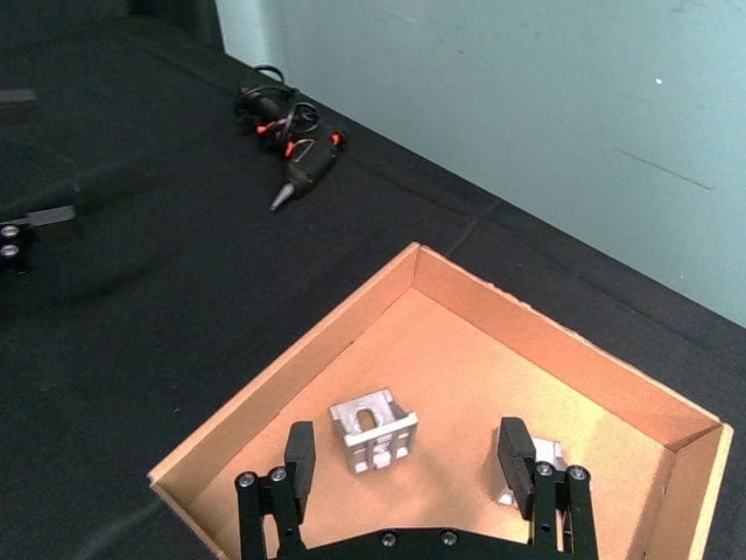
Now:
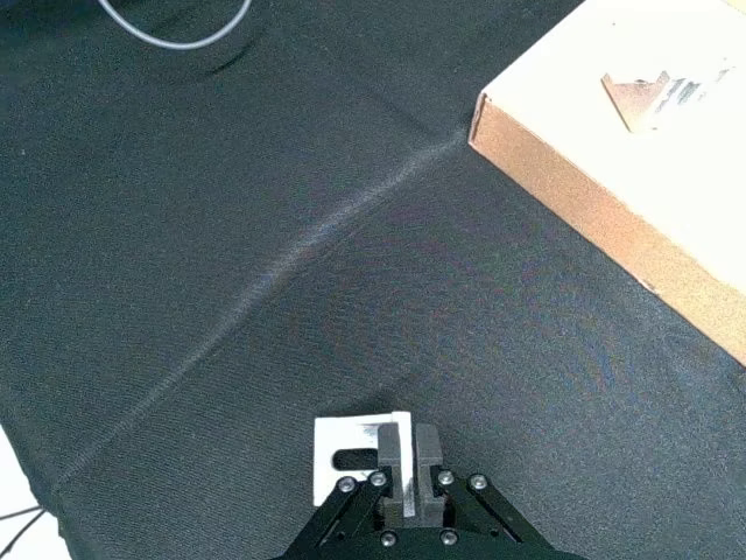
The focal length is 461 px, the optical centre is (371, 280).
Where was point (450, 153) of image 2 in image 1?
[148, 519]
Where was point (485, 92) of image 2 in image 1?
[152, 474]
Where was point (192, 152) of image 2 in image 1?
out of view
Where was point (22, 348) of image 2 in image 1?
out of view
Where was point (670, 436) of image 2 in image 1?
out of view
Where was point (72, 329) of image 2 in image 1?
out of view
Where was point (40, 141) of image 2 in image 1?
out of view
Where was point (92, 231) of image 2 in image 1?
out of view
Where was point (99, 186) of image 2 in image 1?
out of view
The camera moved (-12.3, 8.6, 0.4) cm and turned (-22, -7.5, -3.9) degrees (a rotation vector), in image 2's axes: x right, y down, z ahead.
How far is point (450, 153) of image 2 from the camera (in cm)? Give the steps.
Same point in image 1: (148, 519)
Lens distortion: small
Corrected for the turn = (148, 519) rotated by (22, 7.5, 3.9) degrees = (229, 306)
Shift in x = 229 - 450 = -221 px
Pixels from centre = 229 - 371 = -142 px
Depth = (focal length × move right - pixels from centre × move ahead) / shift = (461 × (-12.3) - (-142) × 0.4) / (-221) = (-5670.3 - (-56.8)) / (-221) = -5613.5 / (-221) = 25.4 cm
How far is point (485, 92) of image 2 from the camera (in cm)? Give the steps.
Same point in image 1: (152, 474)
Lens distortion: small
Corrected for the turn = (152, 474) rotated by (22, 7.5, 3.9) degrees = (230, 271)
Shift in x = 230 - 485 = -255 px
Pixels from centre = 230 - 371 = -141 px
Depth = (focal length × move right - pixels from centre × move ahead) / shift = (461 × (-12.3) - (-141) × 0.4) / (-255) = (-5670.3 - (-56.4)) / (-255) = -5613.9 / (-255) = 22.0 cm
